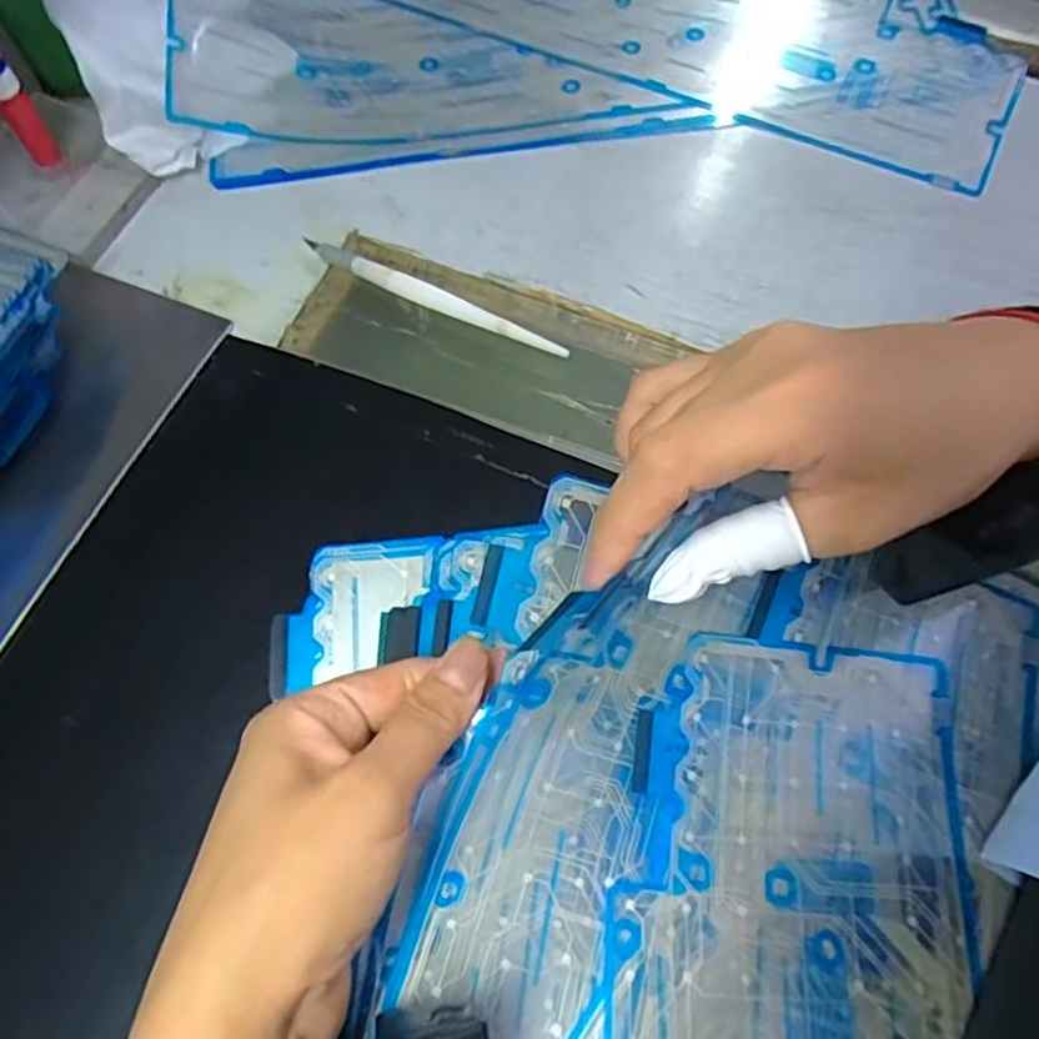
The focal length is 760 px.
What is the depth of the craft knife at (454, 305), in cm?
35.7
